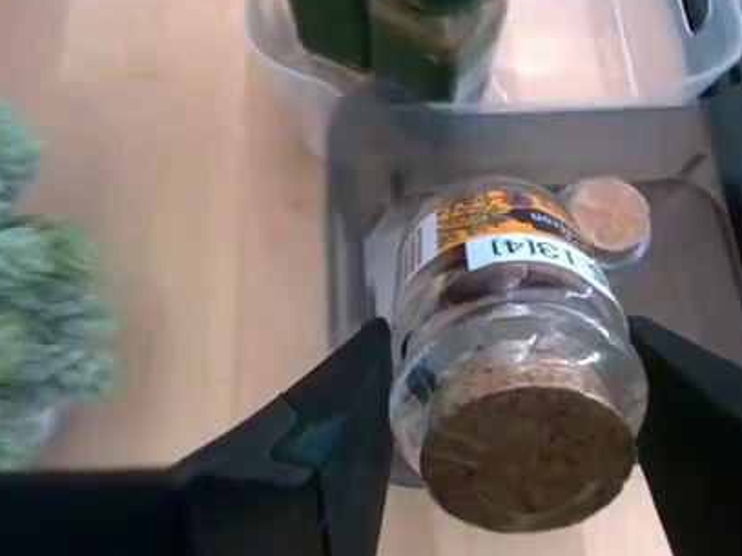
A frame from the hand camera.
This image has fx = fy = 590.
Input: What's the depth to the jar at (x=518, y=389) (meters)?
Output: Maybe 0.076 m.
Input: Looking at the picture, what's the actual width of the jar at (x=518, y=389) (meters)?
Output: Around 0.036 m, I'd say.
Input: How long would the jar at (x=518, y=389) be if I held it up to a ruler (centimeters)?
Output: Somewhere around 6.5 cm.
